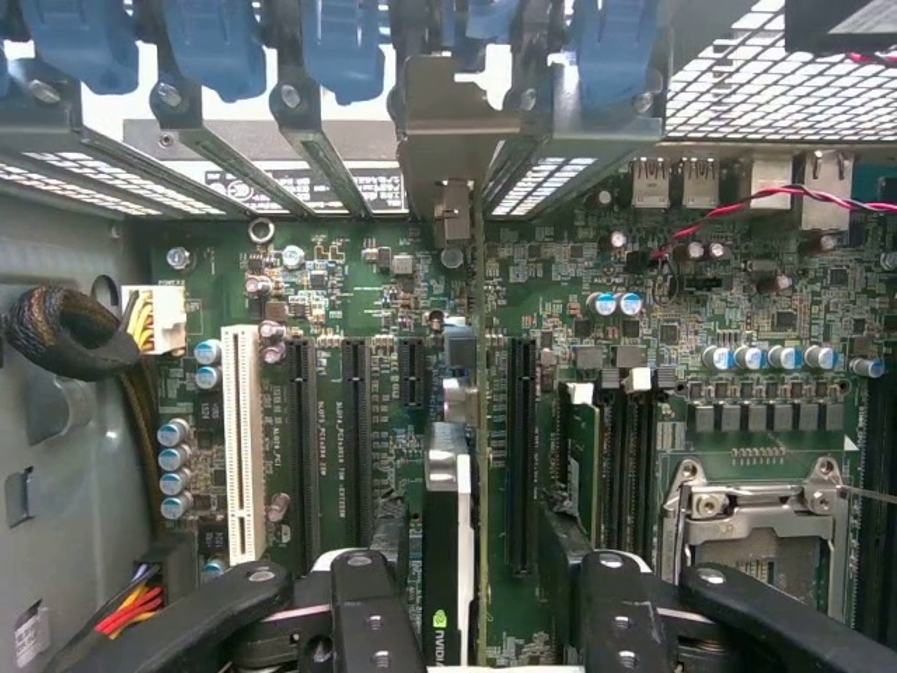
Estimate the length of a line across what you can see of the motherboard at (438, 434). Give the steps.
Real size ≈ 27.0 cm
Edges: (161, 451), (863, 410)
Size in the image = √((863 − 161)² + (451 − 410)²) = 703 px
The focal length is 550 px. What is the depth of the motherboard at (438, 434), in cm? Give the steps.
Depth = focal length × real size / size in the image = 550 × 27.0 / 703 = 21.1 cm
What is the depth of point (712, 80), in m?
0.12
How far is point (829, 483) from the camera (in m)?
0.22
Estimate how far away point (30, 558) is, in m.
0.15
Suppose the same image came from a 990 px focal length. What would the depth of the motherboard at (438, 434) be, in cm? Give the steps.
Depth = focal length × real size / size in the image = 990 × 27.0 / 703 = 38.0 cm
